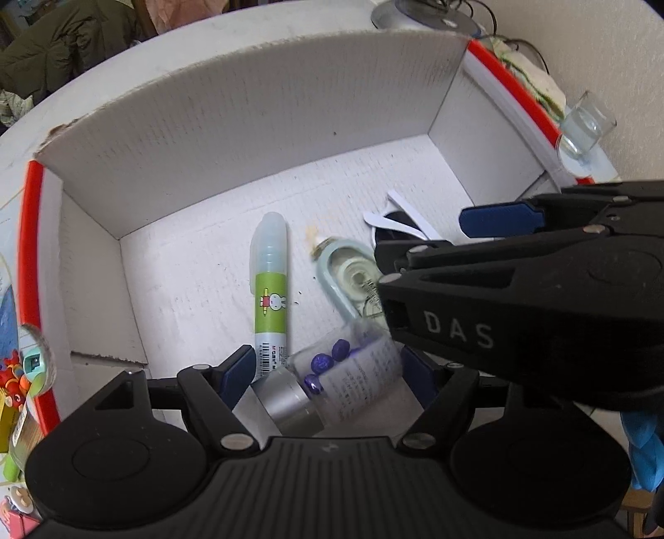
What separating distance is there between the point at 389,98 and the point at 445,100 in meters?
0.055

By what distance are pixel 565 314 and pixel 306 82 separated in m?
0.176

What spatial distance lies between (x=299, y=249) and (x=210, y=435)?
0.514 feet

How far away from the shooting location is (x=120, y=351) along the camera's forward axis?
0.147 m

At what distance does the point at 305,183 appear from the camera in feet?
0.737

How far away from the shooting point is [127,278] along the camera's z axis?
0.192 m

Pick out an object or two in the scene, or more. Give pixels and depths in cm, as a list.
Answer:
- white box (248, 124): 16.9 cm

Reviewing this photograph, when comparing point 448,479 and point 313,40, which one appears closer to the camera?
point 448,479

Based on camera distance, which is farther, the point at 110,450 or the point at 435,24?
the point at 435,24

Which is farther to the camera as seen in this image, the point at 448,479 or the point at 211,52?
the point at 211,52

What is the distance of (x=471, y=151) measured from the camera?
21.0 centimetres

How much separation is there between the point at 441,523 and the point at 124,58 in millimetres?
515

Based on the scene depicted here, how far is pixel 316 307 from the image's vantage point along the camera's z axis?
0.198 metres

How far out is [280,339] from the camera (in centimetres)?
17.6

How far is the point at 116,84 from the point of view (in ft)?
0.849

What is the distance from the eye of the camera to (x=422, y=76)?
0.180m

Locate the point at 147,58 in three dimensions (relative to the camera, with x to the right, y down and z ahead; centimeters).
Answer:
(-23.5, -28.3, 27.6)

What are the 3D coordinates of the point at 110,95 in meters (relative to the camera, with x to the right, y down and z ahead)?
(-0.259, -0.215, 0.252)
